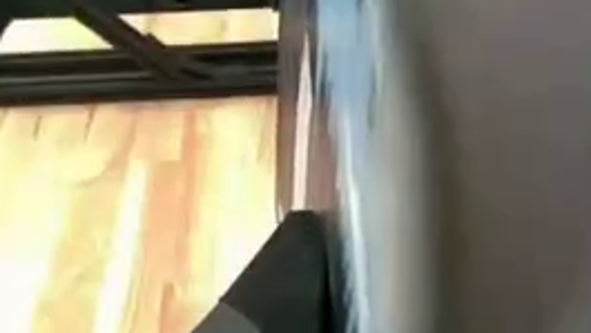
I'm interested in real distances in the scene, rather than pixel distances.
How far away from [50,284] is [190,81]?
0.851 feet

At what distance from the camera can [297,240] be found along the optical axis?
9.4 cm

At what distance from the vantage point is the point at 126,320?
0.499 metres

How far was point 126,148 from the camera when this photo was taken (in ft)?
2.123

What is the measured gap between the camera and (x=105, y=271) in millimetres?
534

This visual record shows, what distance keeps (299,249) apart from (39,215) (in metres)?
0.532

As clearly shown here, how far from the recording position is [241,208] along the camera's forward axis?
1.918ft

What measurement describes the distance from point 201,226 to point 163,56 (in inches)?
8.02

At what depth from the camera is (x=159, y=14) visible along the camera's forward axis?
0.859 m

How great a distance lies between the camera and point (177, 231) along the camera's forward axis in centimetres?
56.4

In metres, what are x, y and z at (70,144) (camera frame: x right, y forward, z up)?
(-0.206, 0.654, 0.021)

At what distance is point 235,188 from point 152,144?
100mm

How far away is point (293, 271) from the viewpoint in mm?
84

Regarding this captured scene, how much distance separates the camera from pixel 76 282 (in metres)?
0.524

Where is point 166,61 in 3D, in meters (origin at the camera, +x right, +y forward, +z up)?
(-0.126, 0.694, 0.102)

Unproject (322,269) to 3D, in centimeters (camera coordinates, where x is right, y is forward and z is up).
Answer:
(0.3, 8.6, -1.2)
